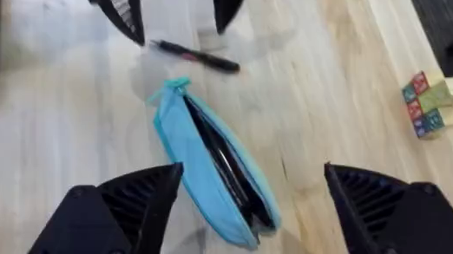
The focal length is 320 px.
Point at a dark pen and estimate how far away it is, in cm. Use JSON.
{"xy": [215, 62], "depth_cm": 49.2}
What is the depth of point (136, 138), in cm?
44.6
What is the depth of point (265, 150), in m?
0.465
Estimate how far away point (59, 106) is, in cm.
44.6
